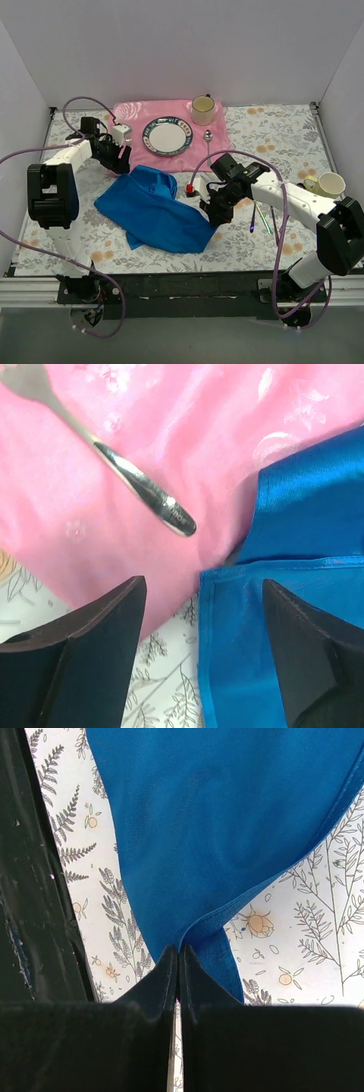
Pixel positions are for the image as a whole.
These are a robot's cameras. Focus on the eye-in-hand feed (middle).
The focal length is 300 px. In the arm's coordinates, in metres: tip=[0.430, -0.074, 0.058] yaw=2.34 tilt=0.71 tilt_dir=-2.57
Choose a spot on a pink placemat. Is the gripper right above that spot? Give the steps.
Pink placemat: at (196, 440)
Where the gripper would land: (194, 567)
Offset right in the image ≈ 0.001 m
Offset up in the image ≈ 0.074 m
Image right, in the arm's axes = (cos(yaw), sin(yaw)) = (cos(2.34), sin(2.34)) = (-0.696, 0.718)
Image up, in the arm's axes = (-sin(yaw), cos(yaw)) = (-0.718, -0.696)
Move = offset right × image right + offset up × image up = 0.001 × (-0.696, 0.718) + 0.074 × (-0.718, -0.696) = (-0.054, -0.051) m
New position = tip + move = (0.430, -0.074) + (-0.054, -0.051) = (0.376, -0.125) m
Distance to move = √((-0.054)² + (-0.051)²) = 0.074 m
Lined up (within 0.02 m)? 0.074 ≥ 0.02, so no
